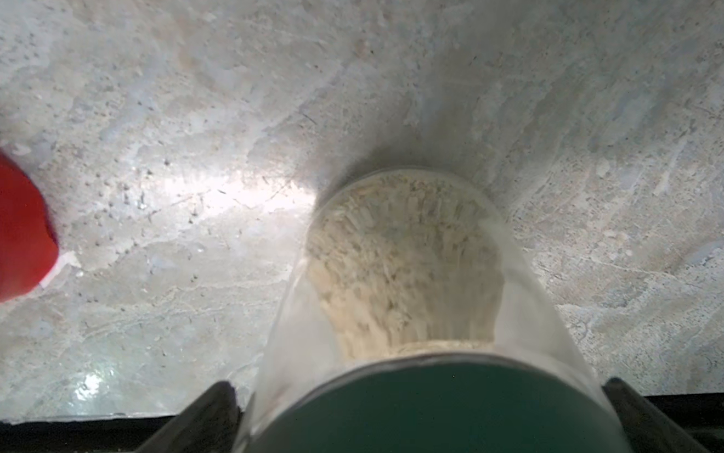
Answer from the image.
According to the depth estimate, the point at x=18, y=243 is 14.8 cm from the camera.
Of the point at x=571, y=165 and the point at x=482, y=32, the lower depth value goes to the point at x=482, y=32.
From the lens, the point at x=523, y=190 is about 14.9 cm away.
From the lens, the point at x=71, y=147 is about 14.6 cm away.
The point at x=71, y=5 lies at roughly 12.3 cm from the camera.
